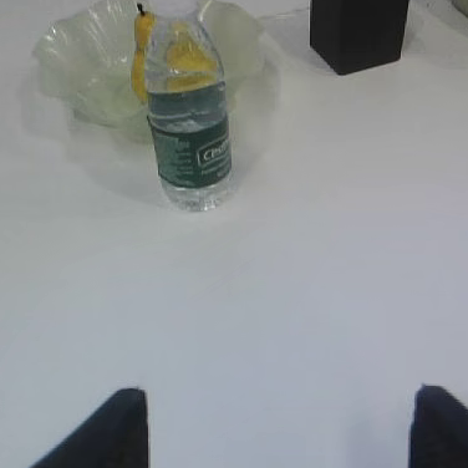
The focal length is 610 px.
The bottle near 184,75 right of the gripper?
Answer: no
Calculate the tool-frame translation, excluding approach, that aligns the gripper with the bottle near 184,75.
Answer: left: 6.1 cm, up: 4.6 cm
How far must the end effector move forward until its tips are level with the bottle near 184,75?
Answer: 33.8 cm
